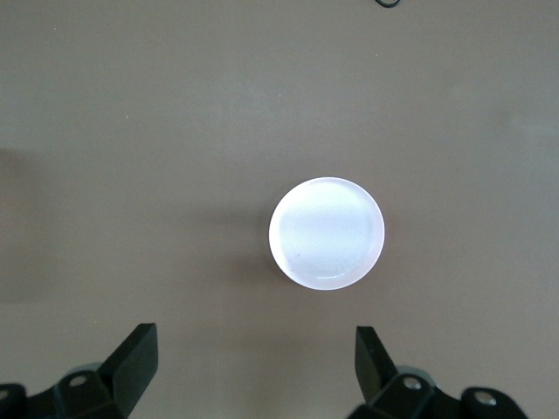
Is a white dish visible? Write 1 for yes and 0 for no. 1
